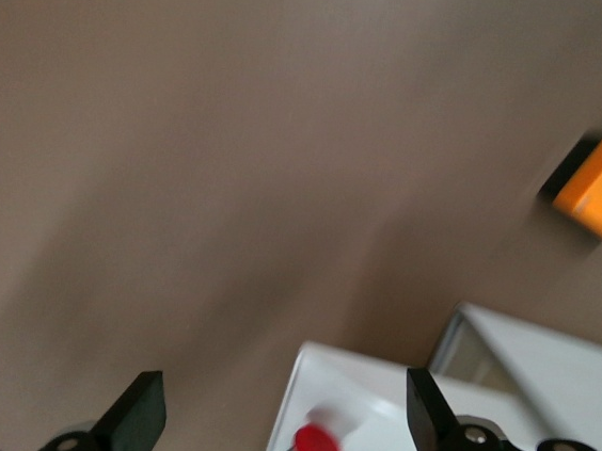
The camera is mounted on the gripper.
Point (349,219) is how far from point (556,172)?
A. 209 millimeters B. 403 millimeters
A
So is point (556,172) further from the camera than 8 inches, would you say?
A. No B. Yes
B
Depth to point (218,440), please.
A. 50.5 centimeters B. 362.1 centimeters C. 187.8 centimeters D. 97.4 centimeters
A
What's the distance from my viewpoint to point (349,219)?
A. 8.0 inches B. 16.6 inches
B
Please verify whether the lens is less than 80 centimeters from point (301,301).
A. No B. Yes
B
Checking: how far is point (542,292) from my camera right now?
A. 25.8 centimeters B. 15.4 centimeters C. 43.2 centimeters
C
